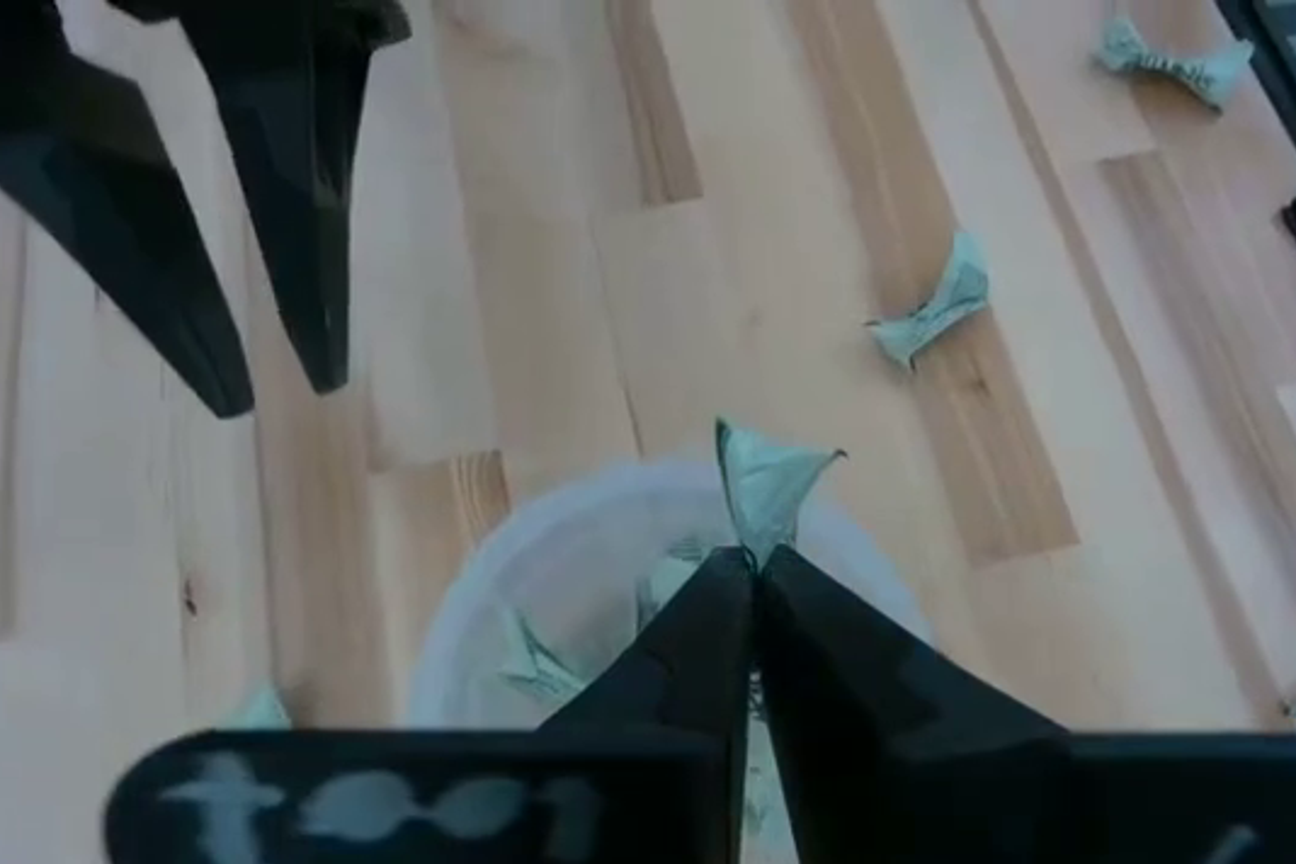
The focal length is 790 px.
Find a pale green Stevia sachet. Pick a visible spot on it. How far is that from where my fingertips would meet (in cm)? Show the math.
Where the fingertips would meet: pixel (760, 583), depth ≈ 11.0 cm
Pale green Stevia sachet: pixel (1207, 74), depth ≈ 30.2 cm
Forward = object depth - fingertip depth = 30.2 - 11.0 = 19.2 cm
Right of the fingertips ≈ 19.2 cm
Down from the fingertips ≈ -16.4 cm
Distance = √(forward² + right² + down²) = √(19.2² + 19.2² + (-16.4)²) = 31.7 cm
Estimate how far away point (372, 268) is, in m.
0.280
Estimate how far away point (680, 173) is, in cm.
29.4
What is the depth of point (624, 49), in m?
0.311
